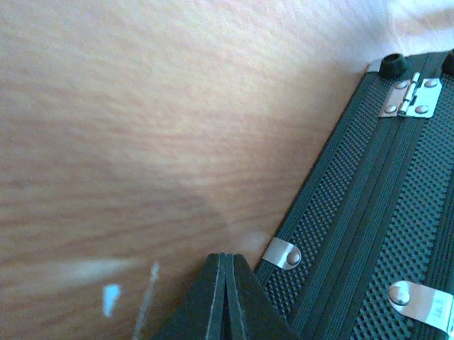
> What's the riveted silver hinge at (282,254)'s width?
Roughly 1.3 centimeters.
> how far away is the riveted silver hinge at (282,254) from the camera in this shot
Roughly 10.7 centimeters.
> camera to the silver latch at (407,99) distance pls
Roughly 12.2 centimeters.
